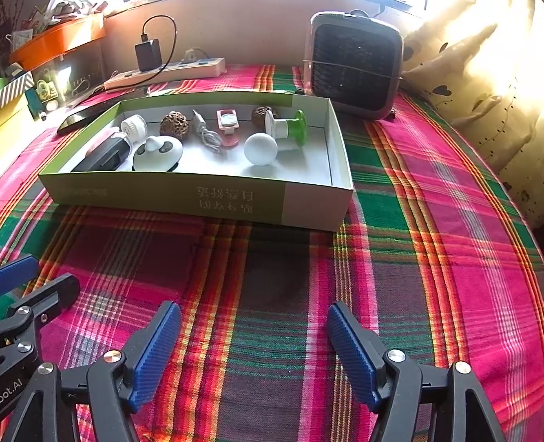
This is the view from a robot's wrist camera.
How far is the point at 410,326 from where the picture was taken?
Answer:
11.6 centimeters
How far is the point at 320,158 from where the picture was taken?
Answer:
21.0 centimeters
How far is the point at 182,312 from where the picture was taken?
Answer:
11.7 centimeters
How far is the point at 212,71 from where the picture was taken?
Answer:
39.2 centimeters
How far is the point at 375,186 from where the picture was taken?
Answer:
19.3 centimeters
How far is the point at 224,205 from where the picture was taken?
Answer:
14.9 centimeters
